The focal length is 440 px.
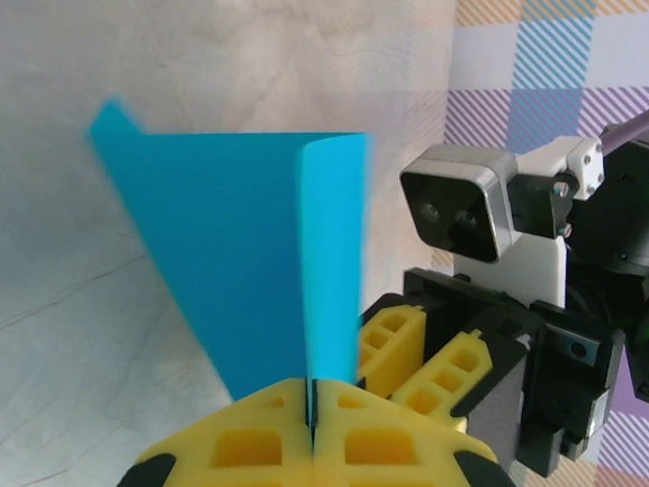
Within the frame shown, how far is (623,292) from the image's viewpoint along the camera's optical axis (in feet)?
0.775

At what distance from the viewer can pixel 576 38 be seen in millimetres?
573

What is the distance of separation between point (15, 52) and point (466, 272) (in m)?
0.191

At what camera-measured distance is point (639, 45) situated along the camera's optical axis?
21.55 inches

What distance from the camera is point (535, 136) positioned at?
0.609 meters

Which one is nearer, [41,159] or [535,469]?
[41,159]

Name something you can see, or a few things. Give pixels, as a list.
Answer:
- paper [237, 259]

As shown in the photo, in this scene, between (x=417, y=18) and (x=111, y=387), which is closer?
(x=111, y=387)

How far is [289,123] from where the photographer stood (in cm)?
21.9

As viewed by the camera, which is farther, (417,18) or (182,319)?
(417,18)

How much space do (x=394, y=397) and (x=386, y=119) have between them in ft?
0.839

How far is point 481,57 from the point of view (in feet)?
2.040

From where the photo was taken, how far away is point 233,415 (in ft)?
0.240

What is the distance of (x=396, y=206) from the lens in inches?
16.65

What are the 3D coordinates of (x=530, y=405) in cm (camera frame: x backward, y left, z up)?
(-18.8, -8.6, -6.8)

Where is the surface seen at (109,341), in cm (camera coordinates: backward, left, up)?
(-13.5, 6.7, -3.0)

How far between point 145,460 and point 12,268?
0.239 ft
